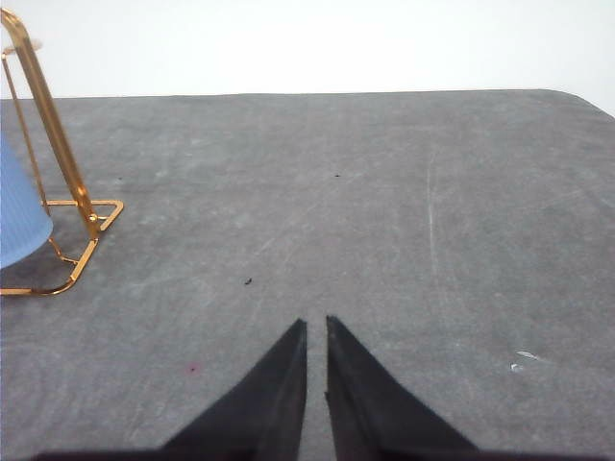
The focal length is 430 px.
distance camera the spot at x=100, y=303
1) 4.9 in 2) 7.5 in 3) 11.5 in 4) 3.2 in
3
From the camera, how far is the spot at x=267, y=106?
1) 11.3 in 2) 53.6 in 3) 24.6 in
3
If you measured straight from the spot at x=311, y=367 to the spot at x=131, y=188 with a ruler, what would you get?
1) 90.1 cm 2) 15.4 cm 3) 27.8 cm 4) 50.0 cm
3
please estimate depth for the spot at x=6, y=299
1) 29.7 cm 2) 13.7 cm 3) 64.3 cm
1
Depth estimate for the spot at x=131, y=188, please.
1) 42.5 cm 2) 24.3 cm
1
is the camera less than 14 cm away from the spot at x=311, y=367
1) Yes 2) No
2
